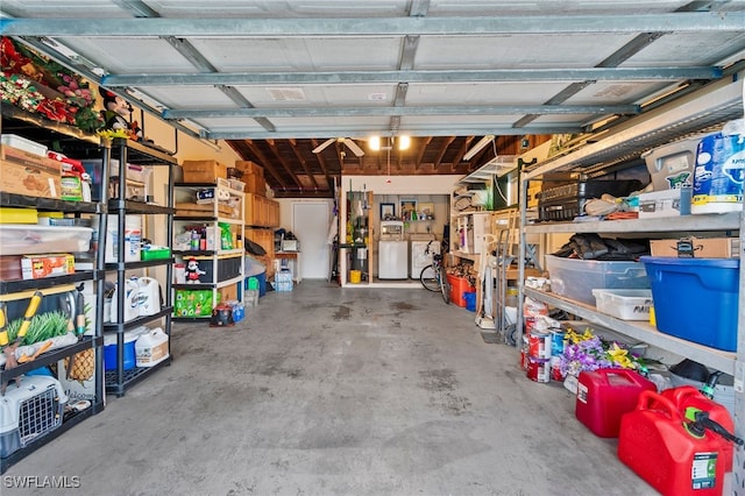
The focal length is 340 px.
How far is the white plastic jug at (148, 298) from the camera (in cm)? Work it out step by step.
Endpoints: (147, 277), (150, 315)
Physical span: about 32.7 cm
Span in the image = sqrt((150 - 147)^2 + (315 - 277)^2) = 38 px
Distance = focal length * physical span / span in the image = 340 * 32.7 / 38 = 292.6 cm
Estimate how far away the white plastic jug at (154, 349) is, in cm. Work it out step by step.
Endpoints: (151, 329), (151, 367)
Physical span: about 33.1 cm
Span in the image = 367 - 329 = 38 px
Distance = focal length * physical span / span in the image = 340 * 33.1 / 38 = 296.2 cm
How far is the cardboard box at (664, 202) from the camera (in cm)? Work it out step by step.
Endpoints: (638, 206), (691, 200)
Physical span: about 27.8 cm
Span in the image = sqrt((691 - 638)^2 + (206 - 200)^2) = 53 px
Distance = focal length * physical span / span in the image = 340 * 27.8 / 53 = 178.3 cm
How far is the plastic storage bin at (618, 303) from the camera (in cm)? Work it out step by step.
Endpoints: (595, 305), (652, 305)
Physical span: about 35.0 cm
Span in the image = 652 - 595 = 57 px
Distance = focal length * physical span / span in the image = 340 * 35.0 / 57 = 208.8 cm
